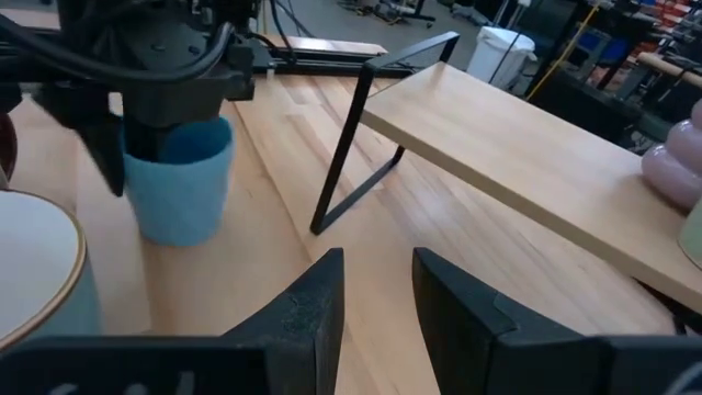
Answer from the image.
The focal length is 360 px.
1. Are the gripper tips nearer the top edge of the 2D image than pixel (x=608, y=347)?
Yes.
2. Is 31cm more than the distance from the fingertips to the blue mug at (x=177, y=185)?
Yes.
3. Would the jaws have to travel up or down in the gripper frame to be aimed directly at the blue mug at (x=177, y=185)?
Down.
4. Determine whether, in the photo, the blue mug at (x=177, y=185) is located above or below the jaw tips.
Above.
